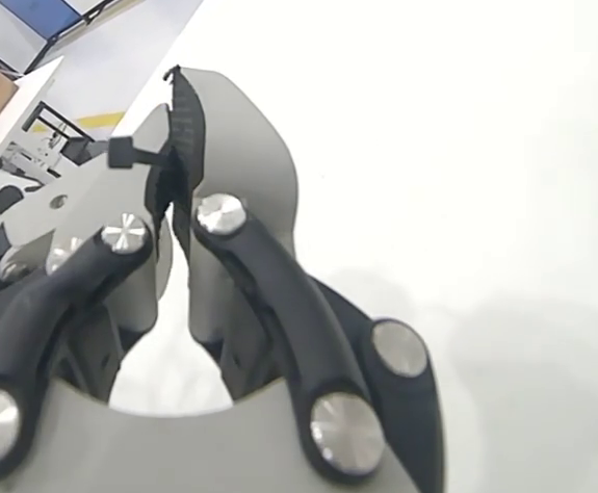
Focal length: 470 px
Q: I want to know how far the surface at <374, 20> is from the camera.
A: Around 33.8 centimeters.
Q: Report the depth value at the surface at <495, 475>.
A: Around 20.1 centimeters.
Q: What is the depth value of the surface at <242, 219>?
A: Around 8.8 centimeters.
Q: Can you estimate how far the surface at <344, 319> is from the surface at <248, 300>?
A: Around 1.7 centimeters.
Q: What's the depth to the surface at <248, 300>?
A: Around 8.6 centimeters.
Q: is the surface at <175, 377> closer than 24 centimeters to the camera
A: No.
